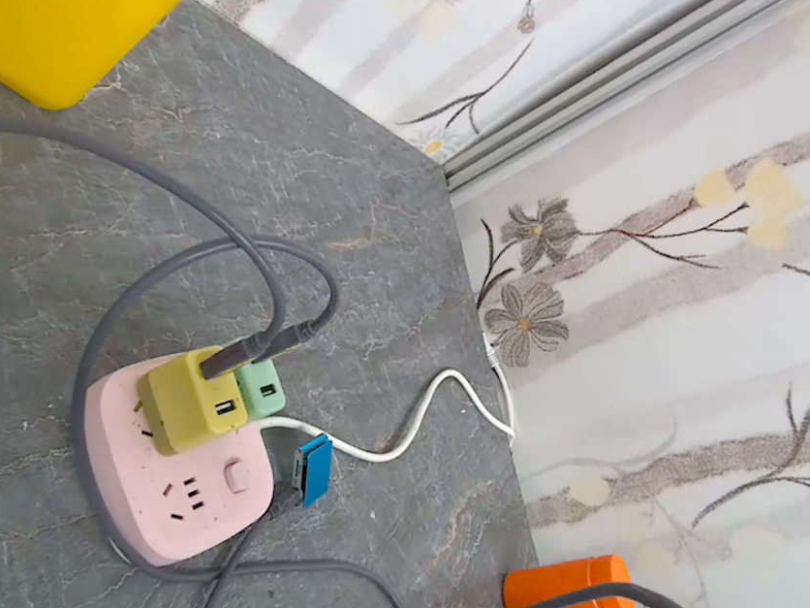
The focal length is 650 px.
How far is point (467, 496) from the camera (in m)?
0.639
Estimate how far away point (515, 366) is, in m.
0.835
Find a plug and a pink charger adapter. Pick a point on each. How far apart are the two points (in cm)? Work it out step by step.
Plug: pixel (195, 406), depth ≈ 30.4 cm
Pink charger adapter: pixel (181, 503), depth ≈ 33.1 cm
Offset across the image ≈ 5.0 cm
Depth offset = 33.1 − 30.4 = 2.7 cm
Distance = √(offset across the image² + depth offset²) = √(5.0² + 2.7²) = 5.7 cm
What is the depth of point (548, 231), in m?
0.825
